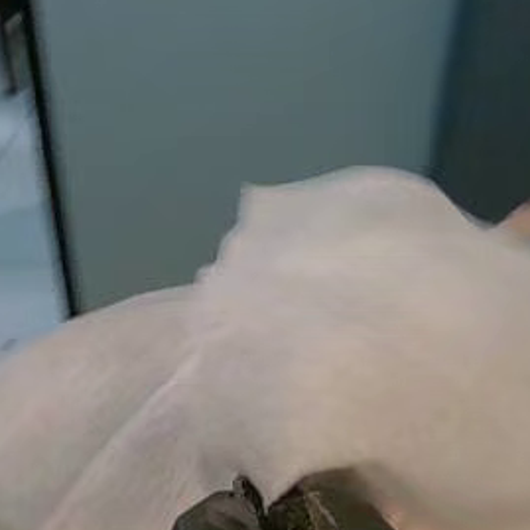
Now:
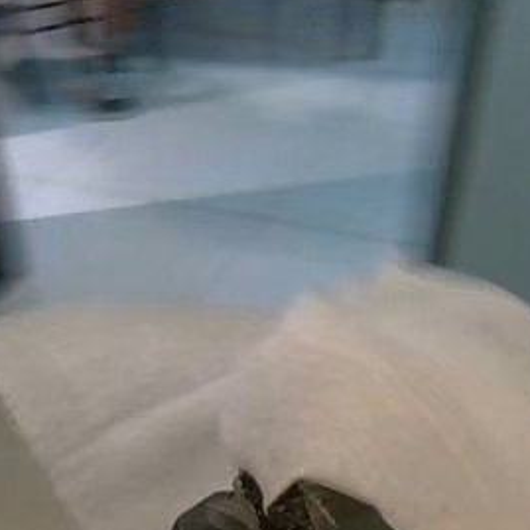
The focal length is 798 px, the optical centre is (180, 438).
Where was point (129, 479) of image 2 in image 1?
moved
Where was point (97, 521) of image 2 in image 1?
moved
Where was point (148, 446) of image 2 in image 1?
moved
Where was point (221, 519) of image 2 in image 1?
on the gripper
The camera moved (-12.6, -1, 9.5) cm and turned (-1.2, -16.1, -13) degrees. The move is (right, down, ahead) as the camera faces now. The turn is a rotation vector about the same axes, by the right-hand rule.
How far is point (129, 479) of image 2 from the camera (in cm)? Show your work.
Same point in image 1: it moved, so can't triangulate
Estimated depth ≈ 11.9 cm
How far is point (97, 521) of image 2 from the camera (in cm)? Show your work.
Same point in image 1: it moved, so can't triangulate
Estimated depth ≈ 12.4 cm
